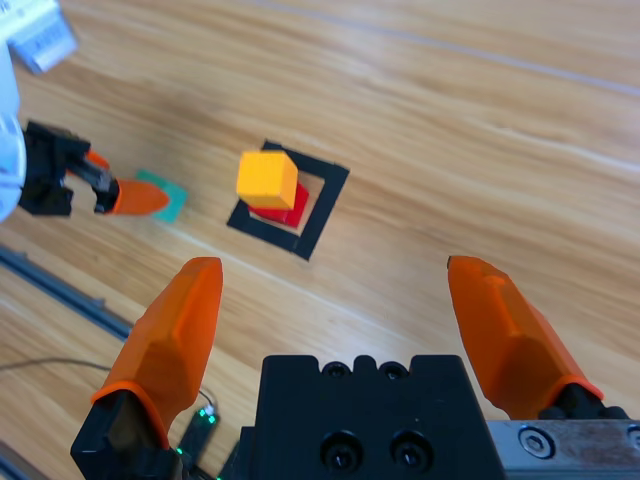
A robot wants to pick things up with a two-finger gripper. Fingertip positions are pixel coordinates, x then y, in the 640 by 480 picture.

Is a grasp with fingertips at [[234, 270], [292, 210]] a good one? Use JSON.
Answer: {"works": false, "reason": "finger_hits_object"}

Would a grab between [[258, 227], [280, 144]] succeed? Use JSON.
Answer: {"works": true}

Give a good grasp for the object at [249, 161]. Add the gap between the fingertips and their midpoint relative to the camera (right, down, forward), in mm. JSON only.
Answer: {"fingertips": [[246, 216], [300, 155]], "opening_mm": 75, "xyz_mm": [-42, -57, 358]}

